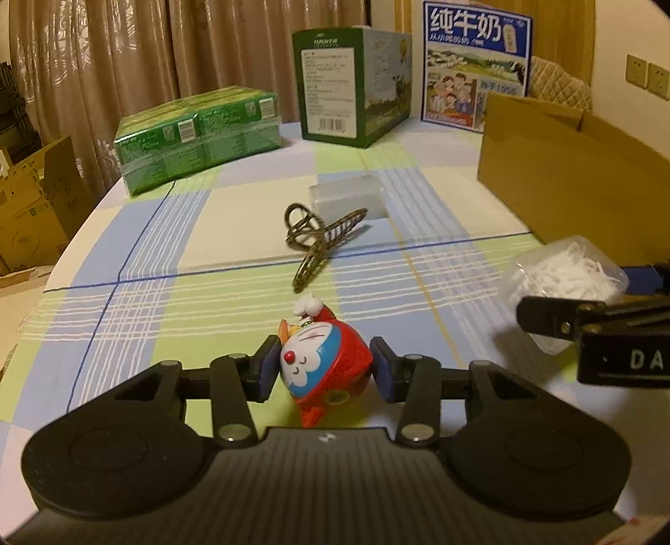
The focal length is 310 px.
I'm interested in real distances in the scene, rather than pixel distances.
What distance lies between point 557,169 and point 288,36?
1296 millimetres

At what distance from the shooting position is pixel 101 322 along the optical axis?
0.223m

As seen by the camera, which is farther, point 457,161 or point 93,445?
point 457,161

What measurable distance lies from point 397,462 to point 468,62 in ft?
2.162

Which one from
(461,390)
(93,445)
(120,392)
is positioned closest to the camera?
(93,445)

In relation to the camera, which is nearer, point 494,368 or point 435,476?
point 435,476

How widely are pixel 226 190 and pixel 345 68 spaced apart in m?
0.251

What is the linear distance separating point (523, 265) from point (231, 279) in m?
0.222

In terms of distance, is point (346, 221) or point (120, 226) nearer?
point (346, 221)

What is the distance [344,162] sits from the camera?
435mm

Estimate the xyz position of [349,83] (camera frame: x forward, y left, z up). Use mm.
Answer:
(411, -33, 275)

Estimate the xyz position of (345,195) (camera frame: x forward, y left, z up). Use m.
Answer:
(0.308, -0.018, 0.071)

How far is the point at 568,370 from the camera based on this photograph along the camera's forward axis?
0.166 meters

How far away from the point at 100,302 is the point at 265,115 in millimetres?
357

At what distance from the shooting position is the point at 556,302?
4.44 inches

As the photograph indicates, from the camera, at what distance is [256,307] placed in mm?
235

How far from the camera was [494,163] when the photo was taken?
33.5 centimetres

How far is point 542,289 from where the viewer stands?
136mm

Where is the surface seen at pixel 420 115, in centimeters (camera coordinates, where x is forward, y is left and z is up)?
(62.1, -20.9, 33.9)

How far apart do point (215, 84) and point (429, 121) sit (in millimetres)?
1010

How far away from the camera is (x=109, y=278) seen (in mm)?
268

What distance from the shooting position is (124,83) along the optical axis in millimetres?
1020

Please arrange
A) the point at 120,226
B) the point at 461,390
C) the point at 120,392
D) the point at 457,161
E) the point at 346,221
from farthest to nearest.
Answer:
1. the point at 457,161
2. the point at 120,226
3. the point at 346,221
4. the point at 461,390
5. the point at 120,392
